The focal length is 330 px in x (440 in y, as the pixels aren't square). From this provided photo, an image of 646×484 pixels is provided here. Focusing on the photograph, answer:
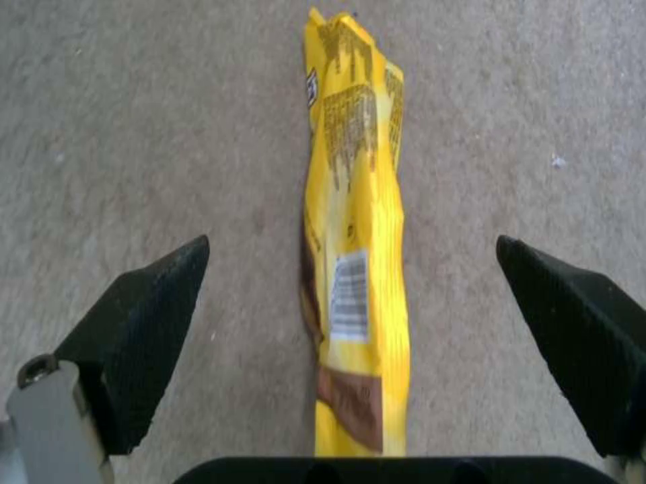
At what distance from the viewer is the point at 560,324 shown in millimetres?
87

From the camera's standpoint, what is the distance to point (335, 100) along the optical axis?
17.4 cm

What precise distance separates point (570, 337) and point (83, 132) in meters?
0.20

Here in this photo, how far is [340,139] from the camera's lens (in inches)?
6.69

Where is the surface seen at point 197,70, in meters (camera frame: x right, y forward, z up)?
(-0.066, 0.171, 0.067)

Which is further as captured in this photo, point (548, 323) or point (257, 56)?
point (257, 56)

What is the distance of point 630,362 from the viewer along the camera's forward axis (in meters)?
0.07

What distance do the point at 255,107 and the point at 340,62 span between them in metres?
0.05

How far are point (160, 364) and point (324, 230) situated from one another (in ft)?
0.32

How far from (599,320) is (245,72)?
0.17 metres

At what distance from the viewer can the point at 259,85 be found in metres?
0.18

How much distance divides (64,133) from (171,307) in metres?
0.11

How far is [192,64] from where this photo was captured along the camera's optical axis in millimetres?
170

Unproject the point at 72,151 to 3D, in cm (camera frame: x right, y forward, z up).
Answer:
(-11.8, 15.3, 3.2)

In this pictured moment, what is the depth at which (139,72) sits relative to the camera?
0.533 ft

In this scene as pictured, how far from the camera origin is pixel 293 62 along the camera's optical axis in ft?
0.62

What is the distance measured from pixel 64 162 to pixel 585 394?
0.676ft

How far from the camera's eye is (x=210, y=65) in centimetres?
17.4

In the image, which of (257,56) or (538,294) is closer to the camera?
(538,294)

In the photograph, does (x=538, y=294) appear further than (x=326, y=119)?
No

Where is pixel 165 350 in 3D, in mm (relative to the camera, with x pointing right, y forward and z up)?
(-43, 90, -22)
